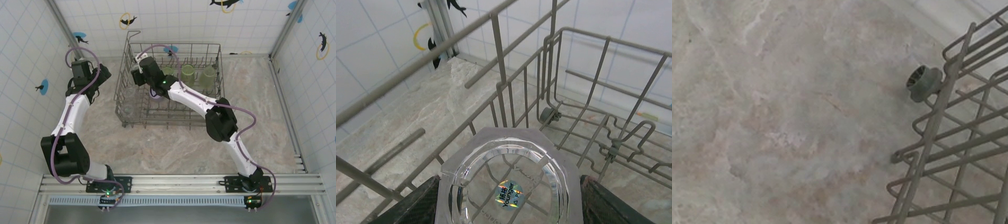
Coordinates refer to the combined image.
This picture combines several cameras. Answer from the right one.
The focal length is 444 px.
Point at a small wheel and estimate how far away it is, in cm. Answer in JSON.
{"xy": [922, 82], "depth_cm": 38.3}
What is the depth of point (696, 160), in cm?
30.6
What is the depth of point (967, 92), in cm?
45.2
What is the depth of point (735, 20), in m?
0.364
